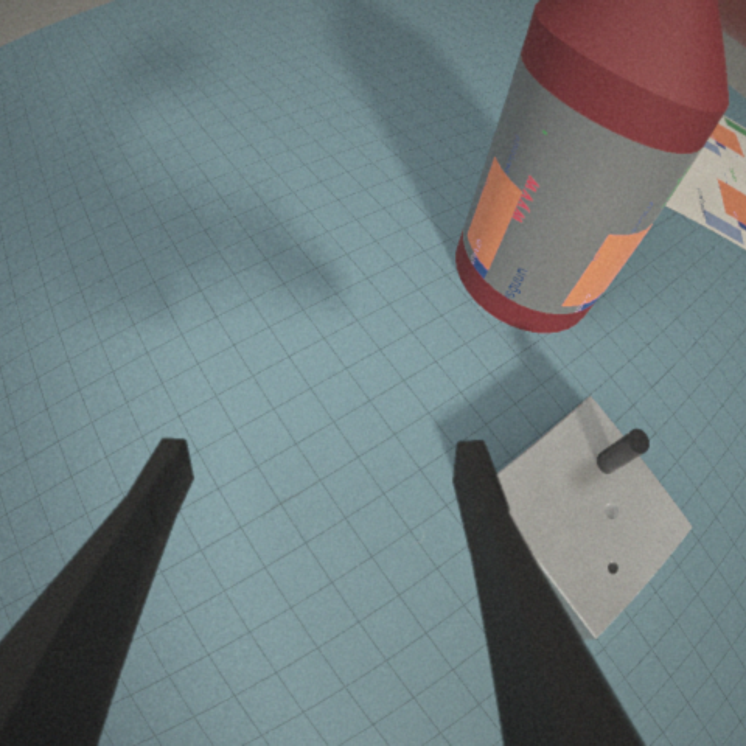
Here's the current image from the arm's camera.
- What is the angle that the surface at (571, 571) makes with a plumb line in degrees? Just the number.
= 90
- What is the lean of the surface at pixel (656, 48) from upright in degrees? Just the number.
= 32
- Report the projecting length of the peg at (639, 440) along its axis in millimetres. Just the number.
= 21
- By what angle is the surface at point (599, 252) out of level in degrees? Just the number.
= 90
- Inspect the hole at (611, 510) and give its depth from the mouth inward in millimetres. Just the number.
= 3
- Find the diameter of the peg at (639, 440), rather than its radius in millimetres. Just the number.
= 9
